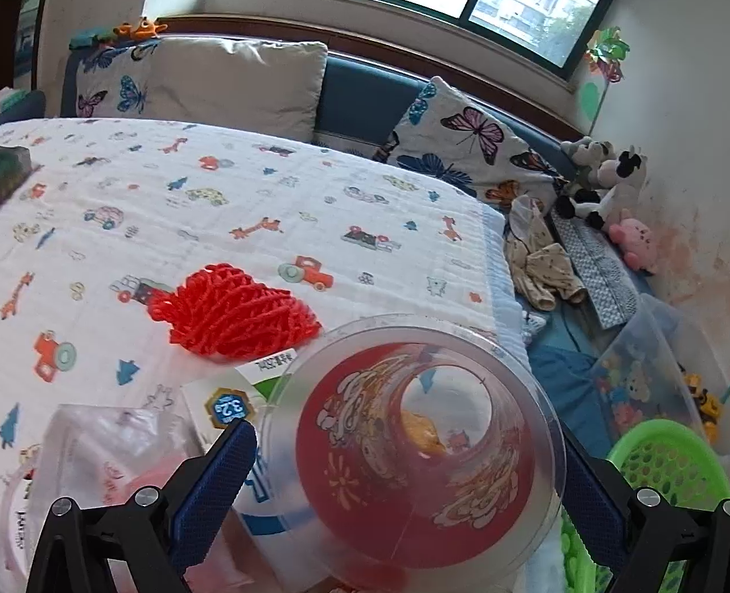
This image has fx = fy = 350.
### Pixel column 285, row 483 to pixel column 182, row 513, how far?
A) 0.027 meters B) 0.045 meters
B

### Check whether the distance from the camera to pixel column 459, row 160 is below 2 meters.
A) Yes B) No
A

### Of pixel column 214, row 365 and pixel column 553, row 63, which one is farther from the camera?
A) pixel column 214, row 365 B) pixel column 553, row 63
B

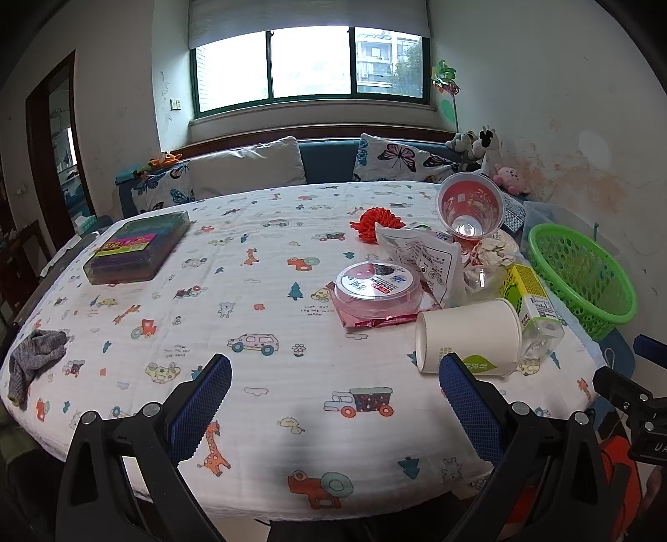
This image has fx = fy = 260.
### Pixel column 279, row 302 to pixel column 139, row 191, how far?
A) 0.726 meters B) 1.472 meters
B

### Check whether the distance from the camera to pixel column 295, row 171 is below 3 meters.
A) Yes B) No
A

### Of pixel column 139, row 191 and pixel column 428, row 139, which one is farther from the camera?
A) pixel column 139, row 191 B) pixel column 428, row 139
B

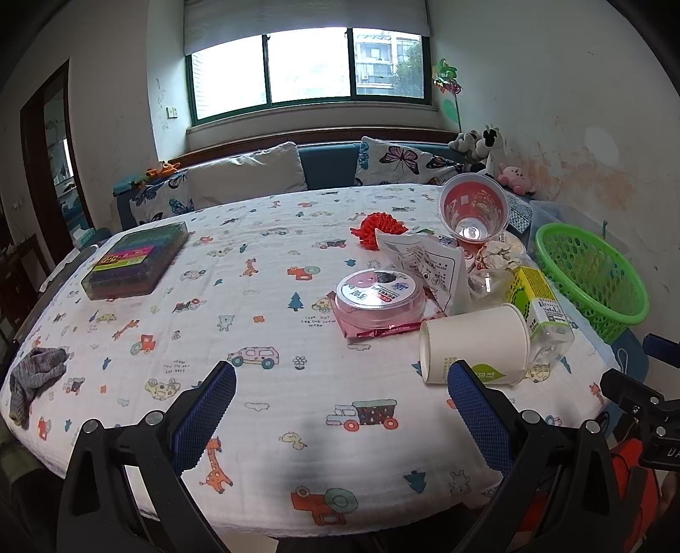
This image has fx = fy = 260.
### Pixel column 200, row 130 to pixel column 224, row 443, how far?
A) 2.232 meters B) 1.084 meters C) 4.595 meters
A

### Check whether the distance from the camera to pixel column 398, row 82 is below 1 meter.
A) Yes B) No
B

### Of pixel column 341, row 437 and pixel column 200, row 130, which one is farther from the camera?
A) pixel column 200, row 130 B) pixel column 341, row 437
A

